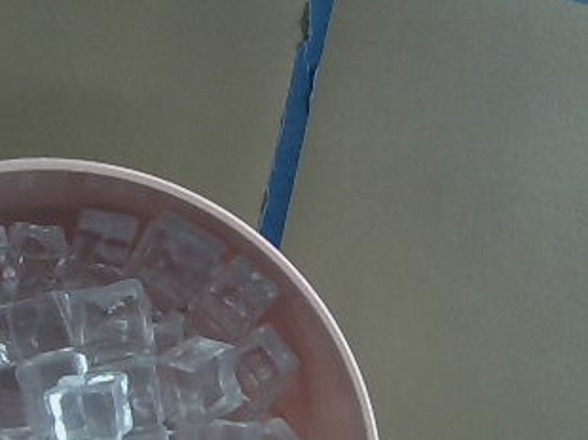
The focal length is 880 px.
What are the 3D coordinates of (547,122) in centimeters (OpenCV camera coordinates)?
(10.3, -3.9, 37.0)

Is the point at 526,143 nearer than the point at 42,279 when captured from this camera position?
No

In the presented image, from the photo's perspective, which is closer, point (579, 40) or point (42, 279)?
point (42, 279)

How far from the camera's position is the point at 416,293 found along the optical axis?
36.4 centimetres

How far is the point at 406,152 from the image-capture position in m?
0.365

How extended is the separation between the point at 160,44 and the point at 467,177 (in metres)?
0.136

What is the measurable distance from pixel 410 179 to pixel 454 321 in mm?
61

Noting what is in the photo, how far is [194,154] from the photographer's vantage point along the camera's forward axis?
35.6cm

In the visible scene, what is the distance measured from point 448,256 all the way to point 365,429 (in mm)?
120

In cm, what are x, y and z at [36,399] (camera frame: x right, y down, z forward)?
(-8.7, 6.1, 28.9)

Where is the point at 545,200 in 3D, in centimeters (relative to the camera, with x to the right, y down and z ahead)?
(10.2, -0.8, 37.0)

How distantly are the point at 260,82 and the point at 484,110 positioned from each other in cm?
9.2

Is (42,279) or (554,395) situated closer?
(42,279)

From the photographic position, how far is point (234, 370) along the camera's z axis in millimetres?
298

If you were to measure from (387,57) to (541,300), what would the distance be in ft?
0.387

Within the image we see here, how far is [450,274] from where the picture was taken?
365 millimetres

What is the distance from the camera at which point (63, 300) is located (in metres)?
0.294

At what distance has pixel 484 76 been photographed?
36.8 centimetres

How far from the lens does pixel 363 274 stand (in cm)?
36.2

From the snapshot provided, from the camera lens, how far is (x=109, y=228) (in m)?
0.301
